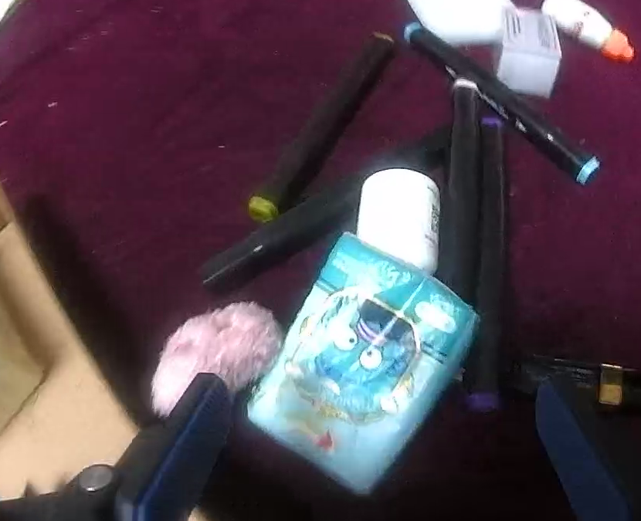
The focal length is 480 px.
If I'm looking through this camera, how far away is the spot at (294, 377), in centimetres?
about 15.5 cm

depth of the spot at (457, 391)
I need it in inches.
about 6.8 in

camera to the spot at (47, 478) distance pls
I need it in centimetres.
about 16.6 cm

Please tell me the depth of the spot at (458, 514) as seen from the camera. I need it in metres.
about 0.151 m

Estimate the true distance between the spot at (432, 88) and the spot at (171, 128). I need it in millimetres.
about 153 mm

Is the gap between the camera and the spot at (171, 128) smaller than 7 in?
nope

